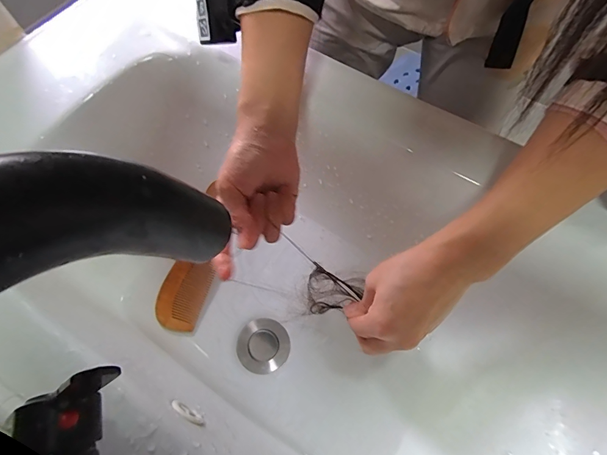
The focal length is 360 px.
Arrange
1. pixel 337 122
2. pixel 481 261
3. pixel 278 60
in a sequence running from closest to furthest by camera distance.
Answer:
pixel 481 261 → pixel 278 60 → pixel 337 122

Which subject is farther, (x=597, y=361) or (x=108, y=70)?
(x=108, y=70)

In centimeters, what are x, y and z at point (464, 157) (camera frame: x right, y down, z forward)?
(15.2, -6.7, 33.7)

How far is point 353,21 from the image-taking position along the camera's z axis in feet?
1.573

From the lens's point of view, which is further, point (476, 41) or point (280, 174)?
point (476, 41)

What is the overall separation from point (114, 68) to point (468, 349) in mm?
479

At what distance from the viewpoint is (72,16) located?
41.8cm

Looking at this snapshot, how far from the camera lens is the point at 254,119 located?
319 millimetres

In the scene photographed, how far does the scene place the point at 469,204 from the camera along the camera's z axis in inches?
13.37

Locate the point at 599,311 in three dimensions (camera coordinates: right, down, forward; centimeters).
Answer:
(25.6, 7.2, 30.9)

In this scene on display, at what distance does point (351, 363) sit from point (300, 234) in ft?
0.511

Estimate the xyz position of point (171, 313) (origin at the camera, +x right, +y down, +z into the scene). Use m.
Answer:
(-0.146, 0.095, 0.394)

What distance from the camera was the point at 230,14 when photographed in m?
0.319

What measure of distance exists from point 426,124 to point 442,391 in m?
0.261

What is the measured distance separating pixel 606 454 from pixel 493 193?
0.675 feet

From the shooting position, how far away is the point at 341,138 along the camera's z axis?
0.380 meters

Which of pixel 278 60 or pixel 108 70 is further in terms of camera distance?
pixel 108 70

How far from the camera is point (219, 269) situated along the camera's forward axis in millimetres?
311

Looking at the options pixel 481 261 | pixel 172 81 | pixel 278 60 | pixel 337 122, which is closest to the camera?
pixel 481 261

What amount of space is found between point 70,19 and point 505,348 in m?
0.592

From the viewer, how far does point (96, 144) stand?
393 mm

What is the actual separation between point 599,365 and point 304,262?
0.284 m

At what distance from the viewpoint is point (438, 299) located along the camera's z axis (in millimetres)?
281
